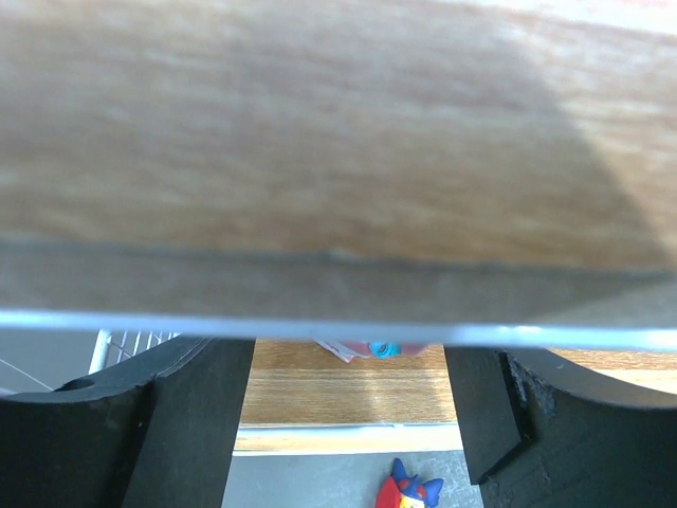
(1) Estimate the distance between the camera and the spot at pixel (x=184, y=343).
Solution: Seen from the camera, the spot at pixel (x=184, y=343) lies at a depth of 10.0 cm.
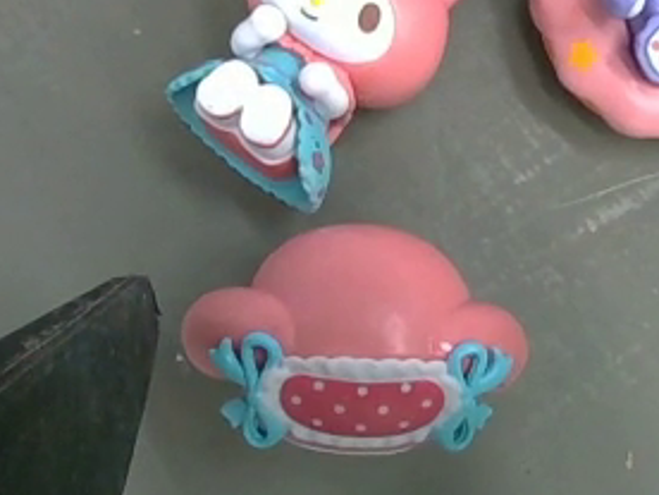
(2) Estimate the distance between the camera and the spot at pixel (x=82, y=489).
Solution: Seen from the camera, the spot at pixel (x=82, y=489) lies at a depth of 12.5 cm.
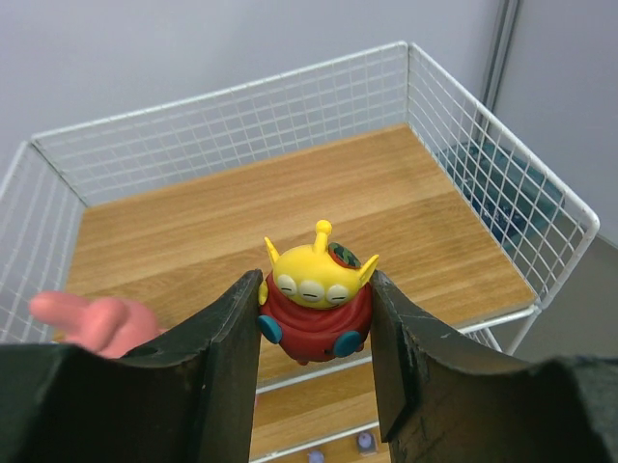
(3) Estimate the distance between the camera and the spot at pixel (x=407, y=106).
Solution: Seen from the camera, the spot at pixel (x=407, y=106) lies at a depth of 32.6 cm.
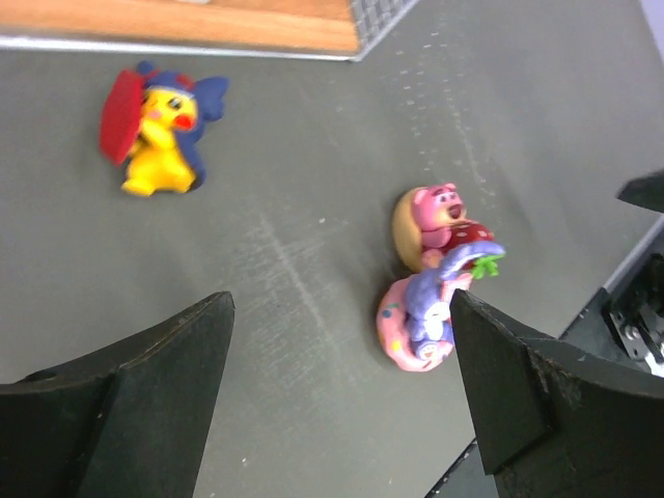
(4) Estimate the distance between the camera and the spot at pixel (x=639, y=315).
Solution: Seen from the camera, the spot at pixel (x=639, y=315) lies at a depth of 39.9 cm.
